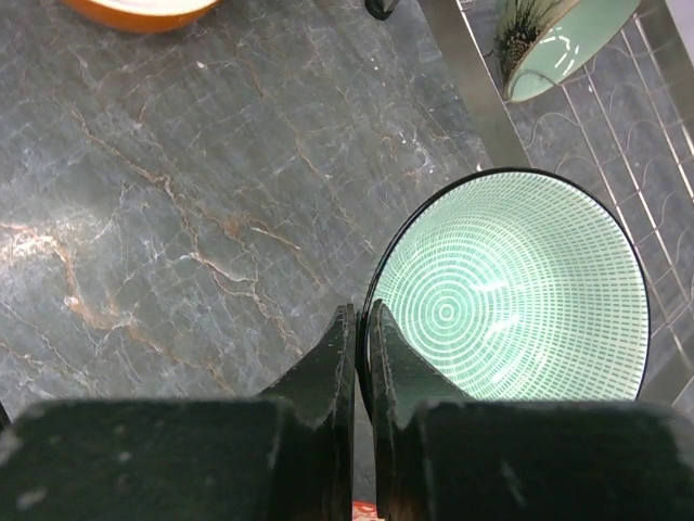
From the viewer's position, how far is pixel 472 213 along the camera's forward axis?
0.160m

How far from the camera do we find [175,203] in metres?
0.277

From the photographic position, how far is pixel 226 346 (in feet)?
0.898

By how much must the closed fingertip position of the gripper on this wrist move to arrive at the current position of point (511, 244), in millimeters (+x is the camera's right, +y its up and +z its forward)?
(56, 23, 24)

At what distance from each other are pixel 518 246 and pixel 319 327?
159 millimetres

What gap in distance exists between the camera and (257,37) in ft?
1.052

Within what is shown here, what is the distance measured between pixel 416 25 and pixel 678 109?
300 mm

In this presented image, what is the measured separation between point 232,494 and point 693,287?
610 millimetres

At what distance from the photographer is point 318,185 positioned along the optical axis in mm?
320

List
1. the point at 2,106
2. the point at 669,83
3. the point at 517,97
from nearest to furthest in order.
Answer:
the point at 2,106 < the point at 517,97 < the point at 669,83

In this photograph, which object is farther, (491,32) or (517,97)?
(491,32)

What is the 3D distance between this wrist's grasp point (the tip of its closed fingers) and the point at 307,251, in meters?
0.162

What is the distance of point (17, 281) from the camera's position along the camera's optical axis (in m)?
0.237

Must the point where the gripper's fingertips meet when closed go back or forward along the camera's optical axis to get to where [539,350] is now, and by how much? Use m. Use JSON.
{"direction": "forward", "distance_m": 0.030}

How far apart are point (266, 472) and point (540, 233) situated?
0.525 ft

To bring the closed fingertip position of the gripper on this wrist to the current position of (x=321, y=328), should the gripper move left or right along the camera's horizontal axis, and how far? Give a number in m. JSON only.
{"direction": "left", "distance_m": 0.022}

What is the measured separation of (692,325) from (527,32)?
0.388 meters

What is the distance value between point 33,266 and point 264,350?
0.126m

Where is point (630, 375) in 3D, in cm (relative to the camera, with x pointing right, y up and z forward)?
(10.3, -4.2, 16.5)

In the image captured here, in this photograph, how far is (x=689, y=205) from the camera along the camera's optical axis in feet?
1.663

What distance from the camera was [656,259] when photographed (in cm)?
47.8

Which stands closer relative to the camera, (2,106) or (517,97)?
(2,106)

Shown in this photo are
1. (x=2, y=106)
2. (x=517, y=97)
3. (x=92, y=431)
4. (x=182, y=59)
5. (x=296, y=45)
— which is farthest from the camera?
(x=517, y=97)

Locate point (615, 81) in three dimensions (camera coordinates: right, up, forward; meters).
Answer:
(0.298, 0.198, 0.504)

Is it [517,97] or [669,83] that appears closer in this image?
[517,97]

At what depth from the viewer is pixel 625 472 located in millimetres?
30

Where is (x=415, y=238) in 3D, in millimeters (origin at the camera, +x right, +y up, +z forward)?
(22, 7, 151)
